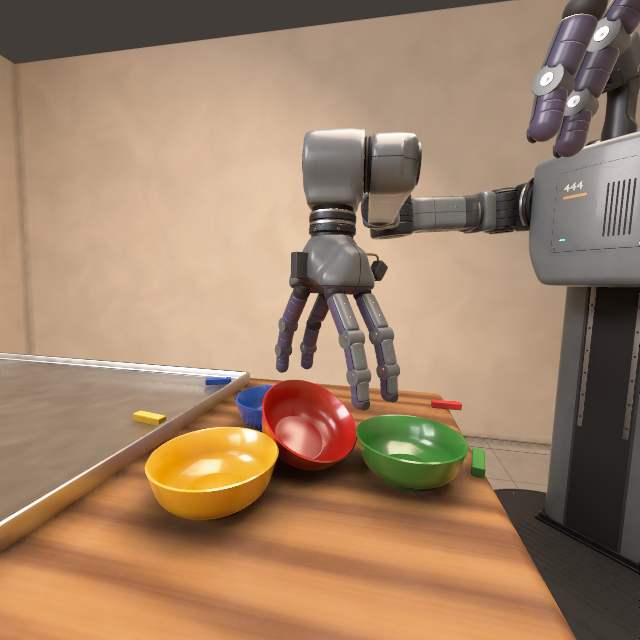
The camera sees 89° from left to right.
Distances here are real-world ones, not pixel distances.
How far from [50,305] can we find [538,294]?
355.5 centimetres

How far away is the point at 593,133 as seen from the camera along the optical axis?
1.826 meters

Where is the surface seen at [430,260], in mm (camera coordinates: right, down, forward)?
(696, -375, 2048)

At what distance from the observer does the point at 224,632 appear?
19.3cm

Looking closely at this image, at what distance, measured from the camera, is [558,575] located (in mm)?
775

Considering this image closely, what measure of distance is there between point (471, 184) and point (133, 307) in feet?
8.220

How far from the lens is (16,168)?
2.546 metres

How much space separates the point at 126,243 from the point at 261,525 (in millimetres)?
2693

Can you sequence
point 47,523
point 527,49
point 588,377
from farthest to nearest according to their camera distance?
point 527,49 → point 588,377 → point 47,523

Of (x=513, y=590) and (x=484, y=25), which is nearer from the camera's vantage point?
(x=513, y=590)

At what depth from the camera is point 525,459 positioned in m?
1.841

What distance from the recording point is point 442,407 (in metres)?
0.575

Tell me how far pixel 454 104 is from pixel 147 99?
208.8 centimetres

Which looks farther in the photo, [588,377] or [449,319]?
[449,319]

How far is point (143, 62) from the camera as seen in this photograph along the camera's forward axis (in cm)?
230.0

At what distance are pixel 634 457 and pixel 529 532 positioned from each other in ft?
1.113

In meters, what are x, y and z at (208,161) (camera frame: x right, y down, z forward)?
(-0.779, -1.107, 2.271)

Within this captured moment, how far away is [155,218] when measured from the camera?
2.386 meters

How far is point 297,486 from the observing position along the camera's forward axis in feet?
1.110

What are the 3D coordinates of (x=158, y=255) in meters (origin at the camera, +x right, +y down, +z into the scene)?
(-1.196, -0.478, 2.407)

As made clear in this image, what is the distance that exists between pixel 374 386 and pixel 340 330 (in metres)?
1.912

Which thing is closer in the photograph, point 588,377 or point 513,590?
point 513,590

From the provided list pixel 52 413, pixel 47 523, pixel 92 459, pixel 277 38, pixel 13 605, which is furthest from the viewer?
pixel 277 38
